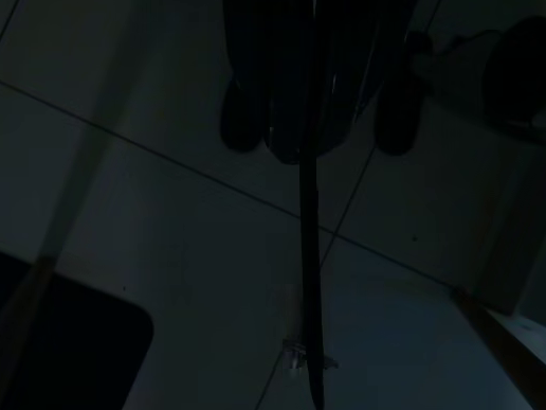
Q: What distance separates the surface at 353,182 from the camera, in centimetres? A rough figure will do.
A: about 71 cm
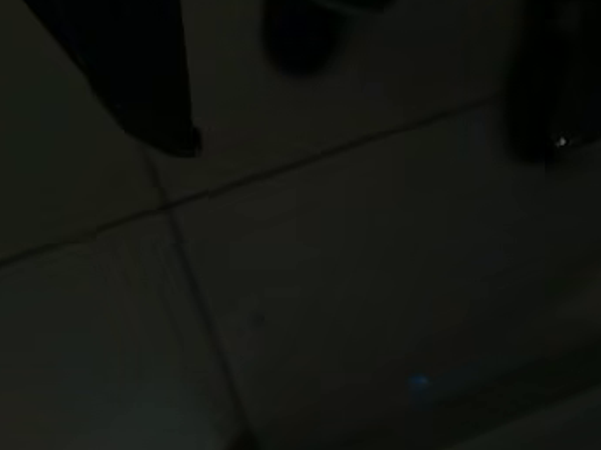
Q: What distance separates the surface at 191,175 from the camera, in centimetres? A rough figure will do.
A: about 65 cm
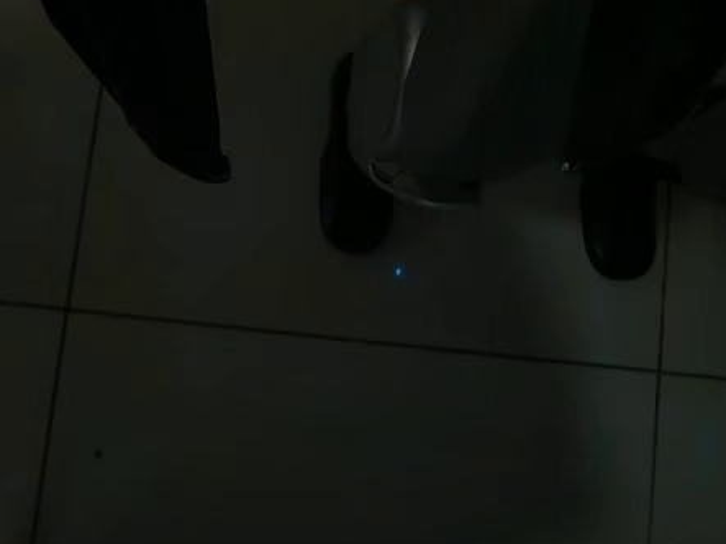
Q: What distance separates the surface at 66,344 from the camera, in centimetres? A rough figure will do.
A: about 60 cm
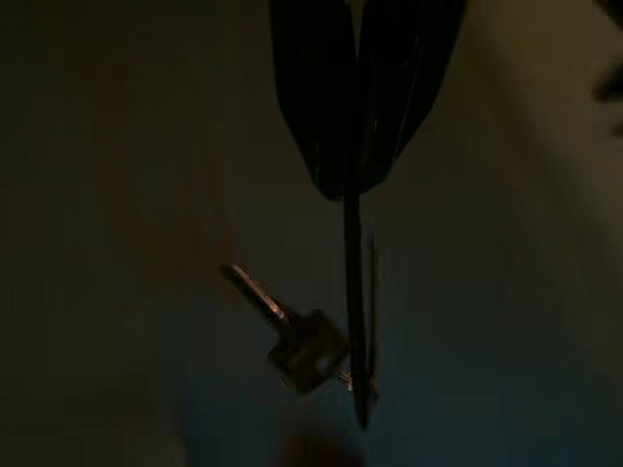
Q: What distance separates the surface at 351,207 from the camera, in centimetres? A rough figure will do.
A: about 11 cm
